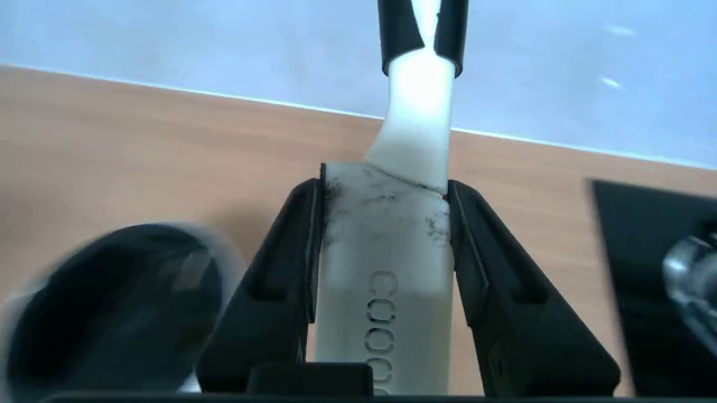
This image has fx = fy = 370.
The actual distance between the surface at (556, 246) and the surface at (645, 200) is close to 0.171 meters.
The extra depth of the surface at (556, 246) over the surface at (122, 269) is 0.222 meters.
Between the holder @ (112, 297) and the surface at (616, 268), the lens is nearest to the holder @ (112, 297).
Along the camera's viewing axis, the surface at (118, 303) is 0.241 meters out.
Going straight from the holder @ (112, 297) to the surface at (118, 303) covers 0.007 meters.
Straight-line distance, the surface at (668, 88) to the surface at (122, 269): 0.663 meters.
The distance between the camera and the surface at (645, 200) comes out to 0.518 meters.
